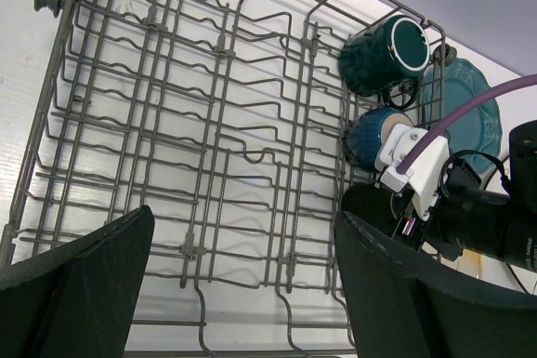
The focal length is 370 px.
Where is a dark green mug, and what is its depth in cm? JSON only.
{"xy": [386, 56], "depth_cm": 44.5}
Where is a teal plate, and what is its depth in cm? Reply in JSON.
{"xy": [478, 130], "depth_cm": 64.1}
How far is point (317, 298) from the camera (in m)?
0.458
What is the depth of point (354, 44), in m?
0.492
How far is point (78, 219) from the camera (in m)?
0.345
